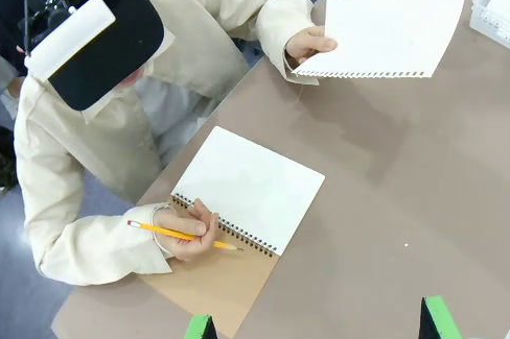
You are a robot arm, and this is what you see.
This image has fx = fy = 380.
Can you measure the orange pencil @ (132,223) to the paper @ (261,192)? 20.0 centimetres
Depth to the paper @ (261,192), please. 57.8 centimetres
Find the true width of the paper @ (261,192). 13.7 centimetres
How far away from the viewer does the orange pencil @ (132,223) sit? 51.3 centimetres
